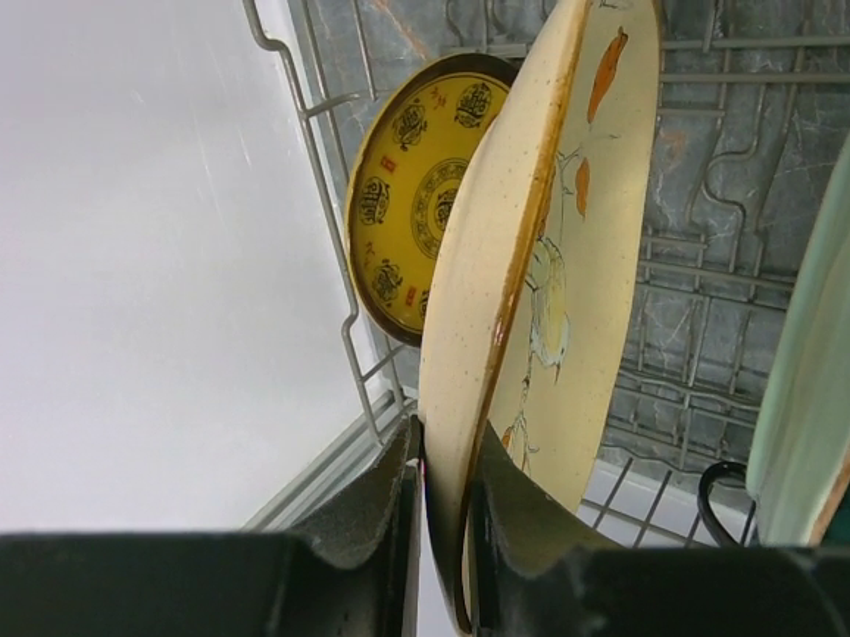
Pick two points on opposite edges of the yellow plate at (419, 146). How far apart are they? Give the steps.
Real size ≈ 12.6 cm
Opposite edges: (367, 310), (458, 55)
Size in pixels = √((458 − 367)² + (310 − 55)²) = 271 px
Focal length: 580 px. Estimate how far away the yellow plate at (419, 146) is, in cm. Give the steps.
Distance from the camera = focal length × real size / size in pixels = 580 × 12.6 / 271 = 27.0 cm
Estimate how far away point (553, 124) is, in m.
0.108
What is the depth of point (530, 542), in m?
0.072
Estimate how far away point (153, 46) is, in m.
0.352
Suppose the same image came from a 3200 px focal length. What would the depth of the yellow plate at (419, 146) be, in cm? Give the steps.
Distance from the camera = focal length × real size / size in pixels = 3200 × 12.6 / 271 = 148.8 cm
